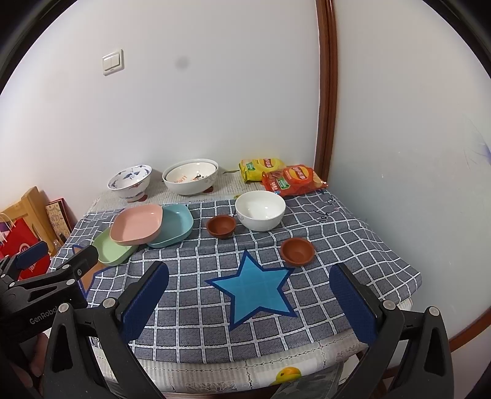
To look directly at the green plate at (113, 254), should a person sharing the camera's viewpoint turn right or left?
A) left
B) right
A) left
One statement says the pink plate at (135, 226) is right of the image centre; another says it is left. Which should be accepted, the second or the first?
A) the second
B) the first
A) the second
